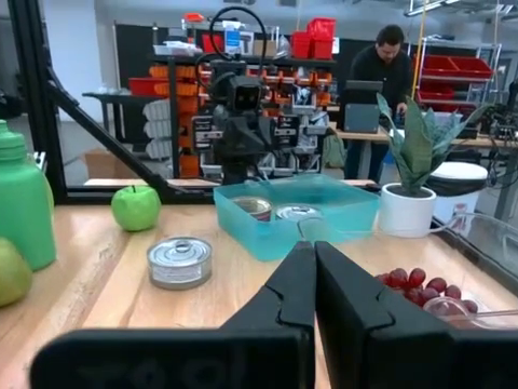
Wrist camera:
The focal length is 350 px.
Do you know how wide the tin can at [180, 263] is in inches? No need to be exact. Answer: Roughly 3 inches.
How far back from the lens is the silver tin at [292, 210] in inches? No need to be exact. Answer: Roughly 25 inches.
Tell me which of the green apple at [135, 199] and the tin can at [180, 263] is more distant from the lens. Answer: The green apple.
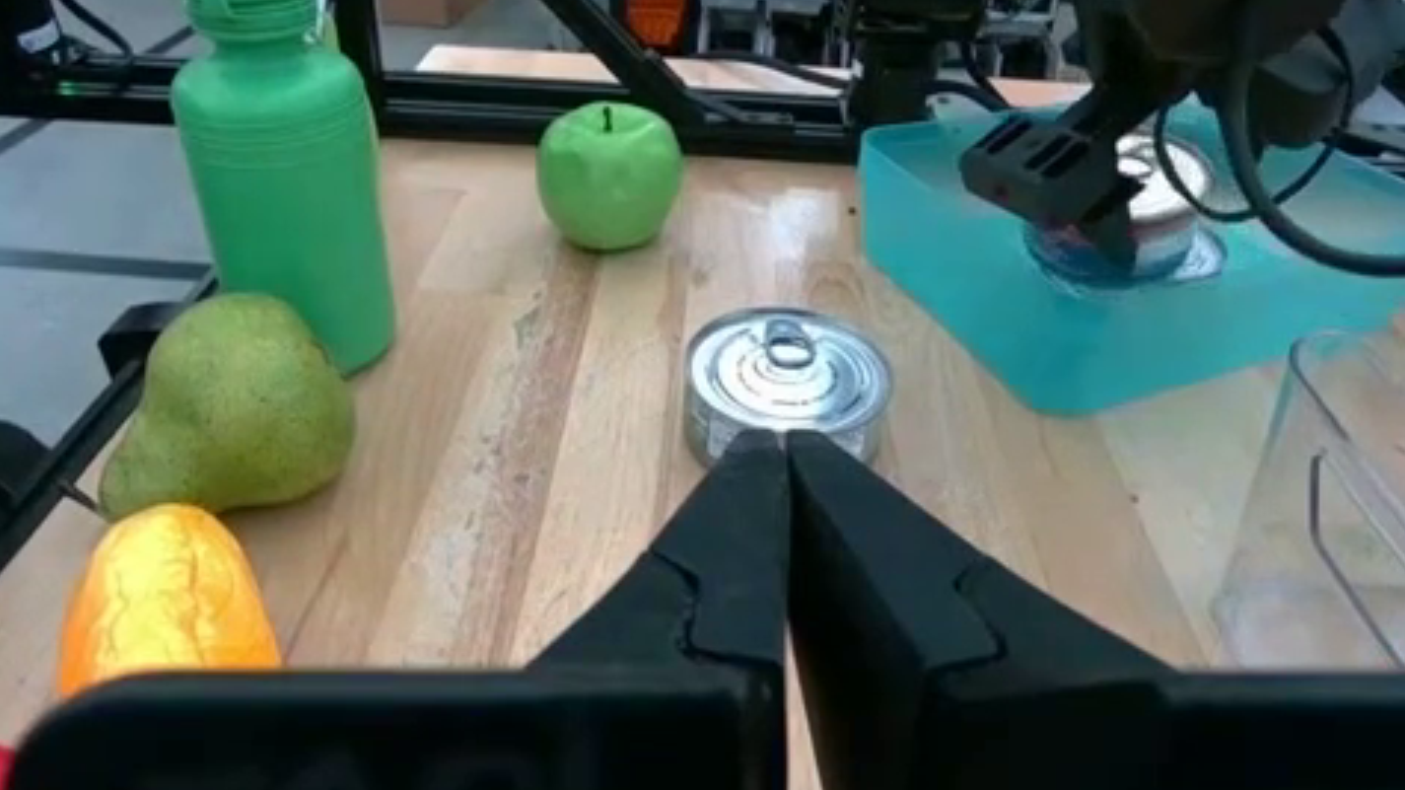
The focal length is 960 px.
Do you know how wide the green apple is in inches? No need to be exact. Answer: Roughly 3 inches.
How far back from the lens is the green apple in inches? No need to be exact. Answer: Roughly 20 inches.
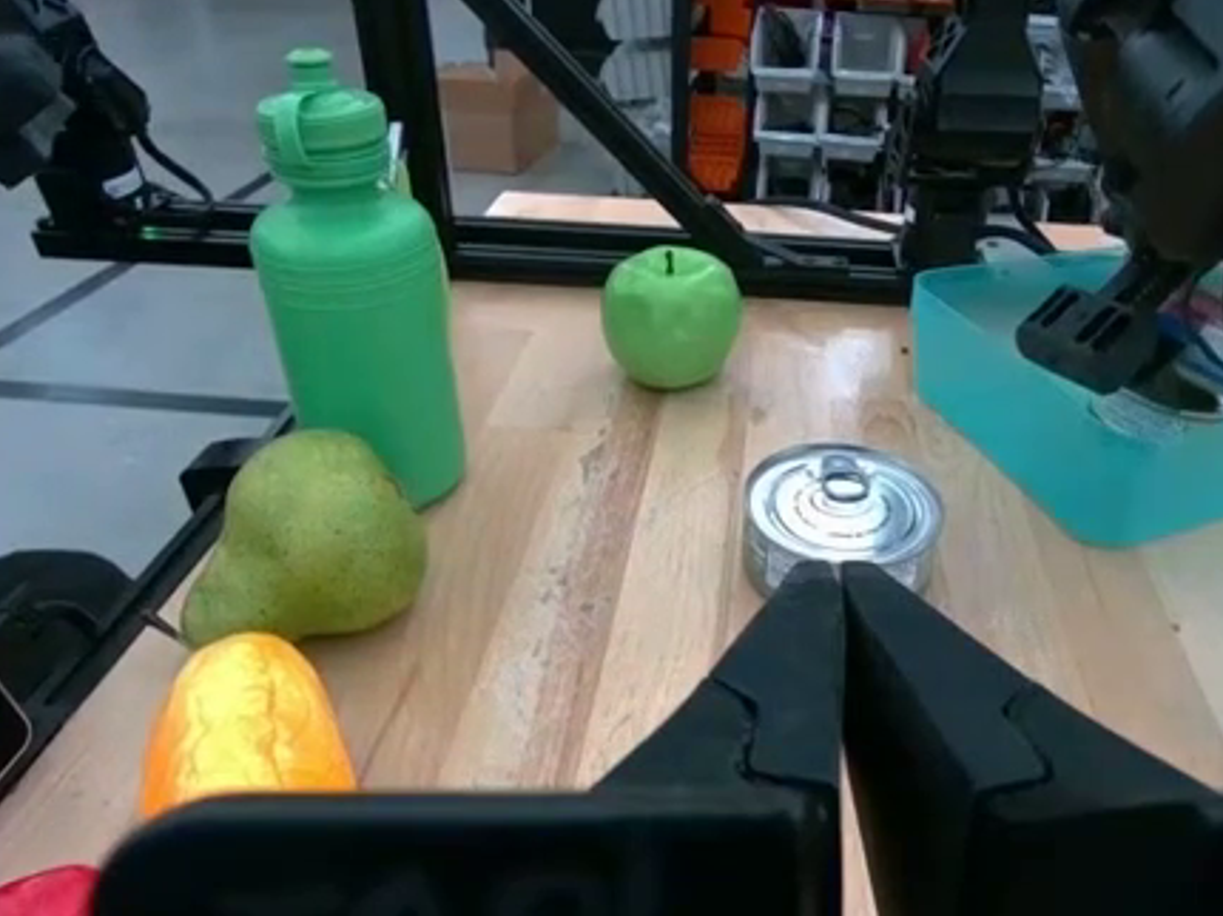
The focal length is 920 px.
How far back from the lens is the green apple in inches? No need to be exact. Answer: Roughly 20 inches.
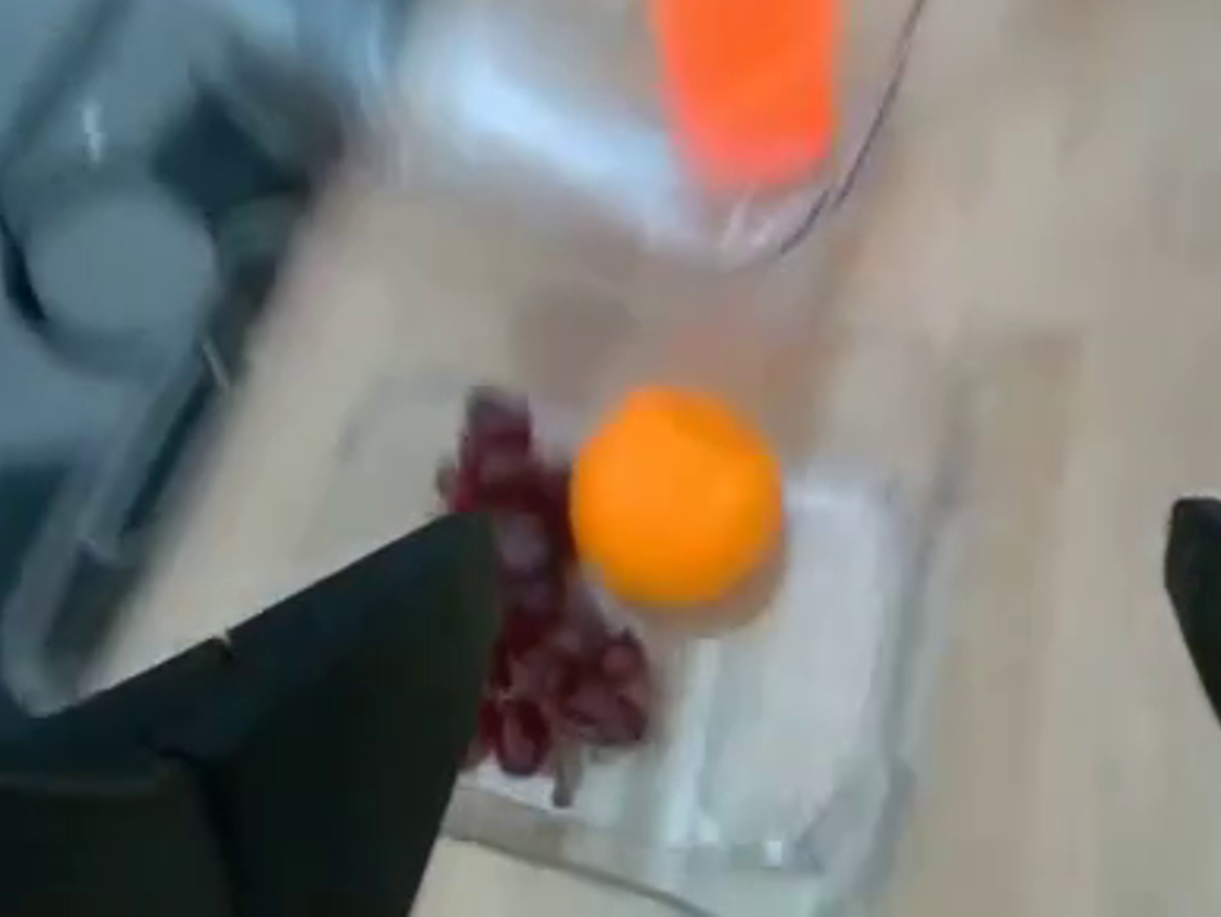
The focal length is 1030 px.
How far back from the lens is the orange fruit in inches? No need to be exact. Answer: Roughly 13 inches.
